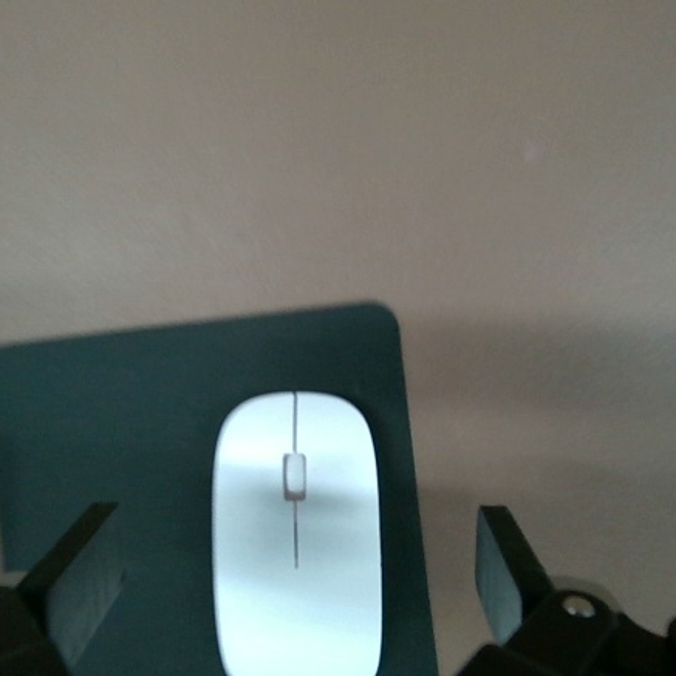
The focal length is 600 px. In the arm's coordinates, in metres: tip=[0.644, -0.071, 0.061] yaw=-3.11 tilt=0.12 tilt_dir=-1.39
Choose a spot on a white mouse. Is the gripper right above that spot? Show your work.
White mouse: at (297, 529)
Going straight down, the gripper lands at: (308, 504)
Offset right in the picture ≈ -0.004 m
Offset up in the picture ≈ -0.008 m
Picture right, in the arm's axes = (cos(yaw), sin(yaw)) = (cos(-3.11), sin(-3.11)) = (-1.000, -0.032)
Picture up, in the arm's axes = (-sin(yaw), cos(yaw)) = (0.032, -1.000)
Move = offset right · picture right + offset up · picture up = -0.004 · (-1.000, -0.032) + (-0.008) · (0.032, -1.000) = (0.004, 0.008) m
Goal = tip + move = (0.644, -0.071) + (0.004, 0.008) = (0.648, -0.063) m
Distance to move = √(0.004² + 0.008²) = 0.009 m
Lined up (within 0.02 m)? 0.009 < 0.02, so yes
